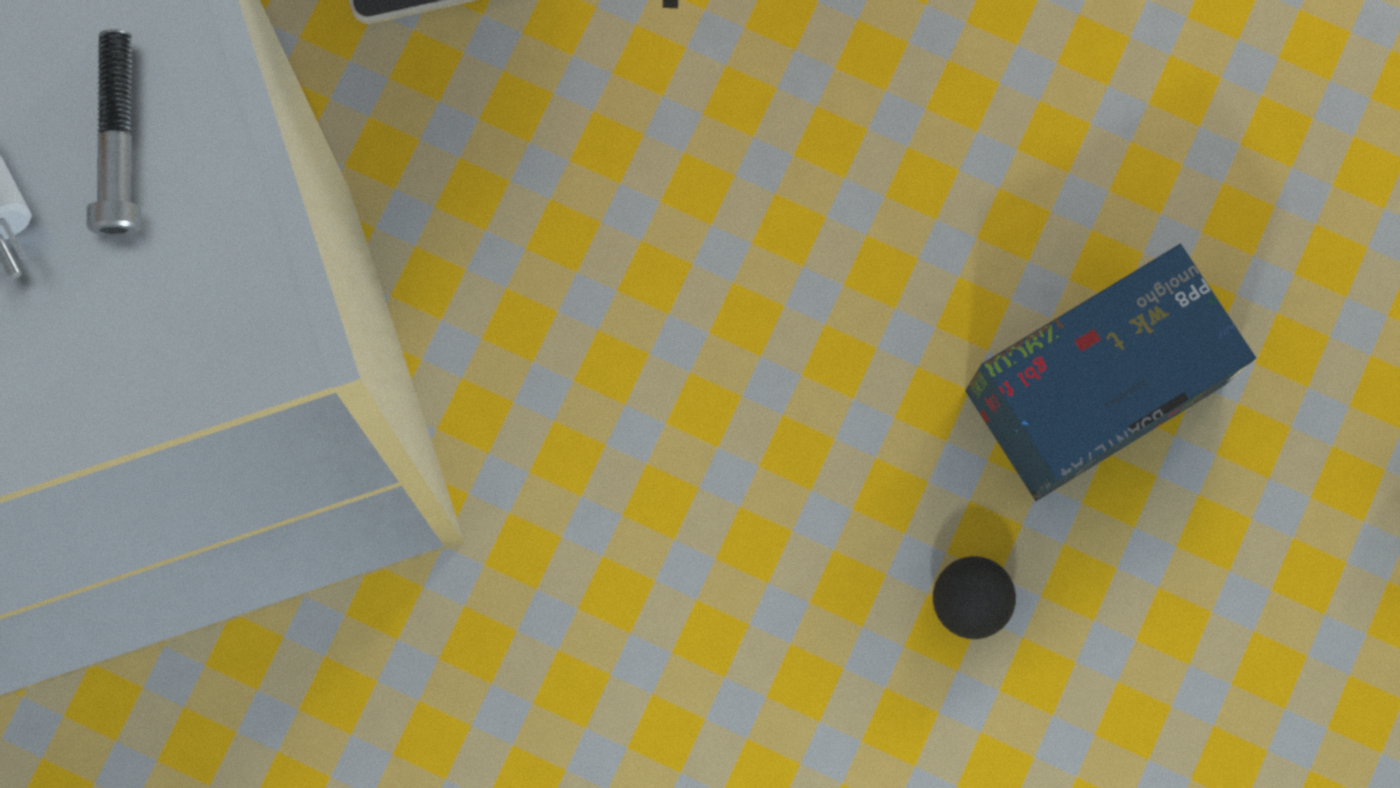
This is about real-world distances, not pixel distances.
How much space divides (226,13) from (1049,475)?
0.53m

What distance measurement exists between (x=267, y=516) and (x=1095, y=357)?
1.410ft

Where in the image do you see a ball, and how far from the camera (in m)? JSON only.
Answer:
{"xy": [974, 597], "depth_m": 1.280}

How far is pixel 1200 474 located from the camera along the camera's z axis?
52.62 inches

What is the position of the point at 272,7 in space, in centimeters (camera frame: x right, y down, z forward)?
(-23.3, -21.1, 137.8)

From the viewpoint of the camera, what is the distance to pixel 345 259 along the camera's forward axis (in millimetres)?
1059

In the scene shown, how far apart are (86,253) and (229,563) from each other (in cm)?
44.6

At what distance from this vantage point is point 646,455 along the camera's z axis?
1.33 m

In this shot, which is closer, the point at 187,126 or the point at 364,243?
the point at 187,126

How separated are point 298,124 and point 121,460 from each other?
213mm

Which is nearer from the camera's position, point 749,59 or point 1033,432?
point 1033,432

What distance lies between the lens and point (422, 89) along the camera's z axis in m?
1.37

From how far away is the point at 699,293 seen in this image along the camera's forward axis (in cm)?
135.2

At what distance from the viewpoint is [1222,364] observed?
4.166 feet

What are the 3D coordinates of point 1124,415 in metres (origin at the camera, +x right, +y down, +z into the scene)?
(0.212, 0.011, 1.265)

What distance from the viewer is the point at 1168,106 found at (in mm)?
1374

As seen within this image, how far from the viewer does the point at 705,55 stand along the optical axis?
137.6cm

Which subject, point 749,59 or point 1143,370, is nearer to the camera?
point 1143,370
